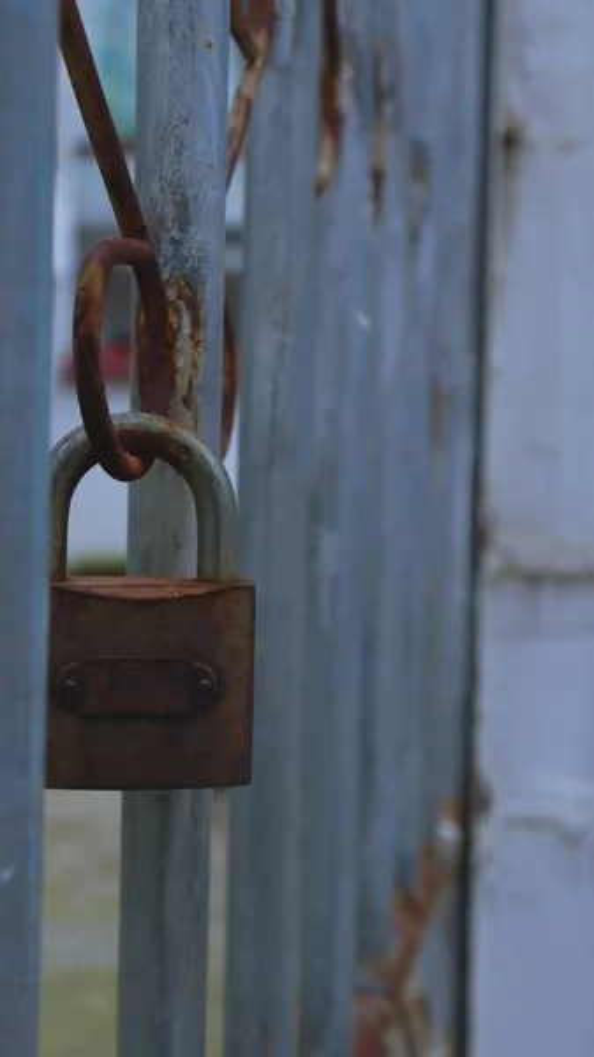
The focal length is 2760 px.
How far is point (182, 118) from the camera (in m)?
0.720
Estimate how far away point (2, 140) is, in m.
0.597
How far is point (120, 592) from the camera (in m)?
0.662
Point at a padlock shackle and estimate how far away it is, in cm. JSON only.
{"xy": [175, 457], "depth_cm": 67.9}
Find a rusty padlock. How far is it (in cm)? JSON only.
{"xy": [152, 643], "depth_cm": 66.2}
